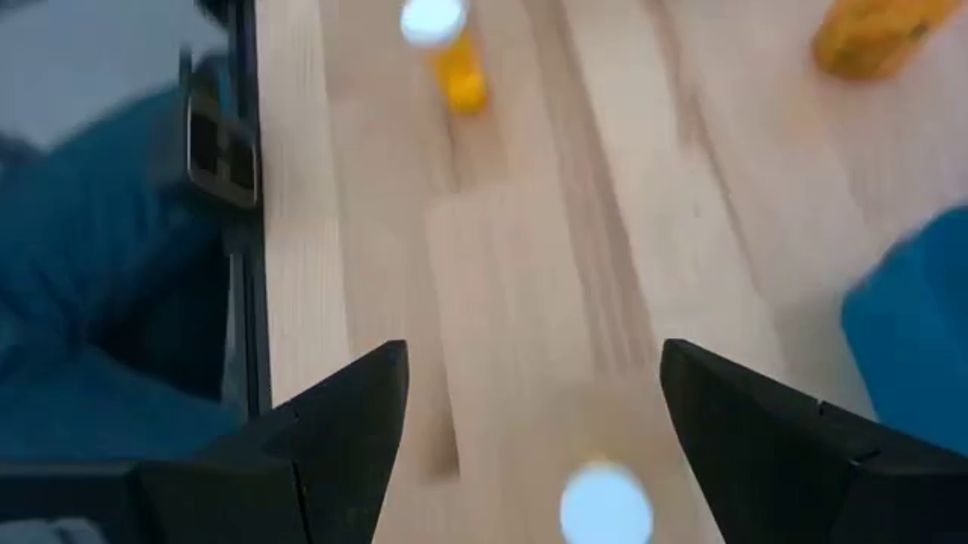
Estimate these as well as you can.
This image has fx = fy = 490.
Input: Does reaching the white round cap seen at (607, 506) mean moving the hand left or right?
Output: Right
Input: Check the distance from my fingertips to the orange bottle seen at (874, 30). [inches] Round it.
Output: ~8 inches
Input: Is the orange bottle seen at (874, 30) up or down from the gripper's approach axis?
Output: Up
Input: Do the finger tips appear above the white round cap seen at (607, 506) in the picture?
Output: Yes
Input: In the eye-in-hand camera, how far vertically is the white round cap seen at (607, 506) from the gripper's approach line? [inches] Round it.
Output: 2 inches down
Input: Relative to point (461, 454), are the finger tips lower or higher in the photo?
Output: Higher
